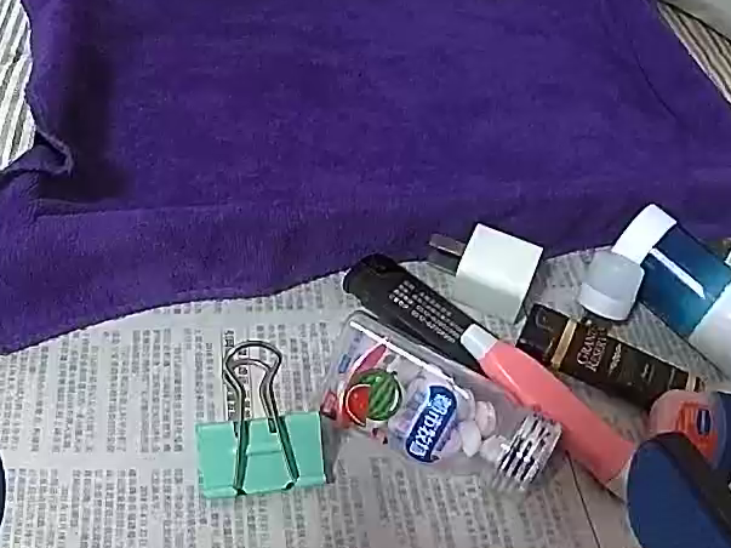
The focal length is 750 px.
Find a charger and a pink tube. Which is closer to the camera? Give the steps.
Charger: pixel (501, 269), depth: about 27.8 cm
Pink tube: pixel (549, 399), depth: about 24.7 cm
Comparison: 24.7 < 27.8
Closer: pink tube
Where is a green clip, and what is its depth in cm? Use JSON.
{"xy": [258, 441], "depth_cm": 23.6}
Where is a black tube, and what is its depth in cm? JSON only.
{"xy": [610, 360], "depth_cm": 27.0}
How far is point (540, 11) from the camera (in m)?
0.43
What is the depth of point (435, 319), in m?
0.28
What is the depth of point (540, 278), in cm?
30.6
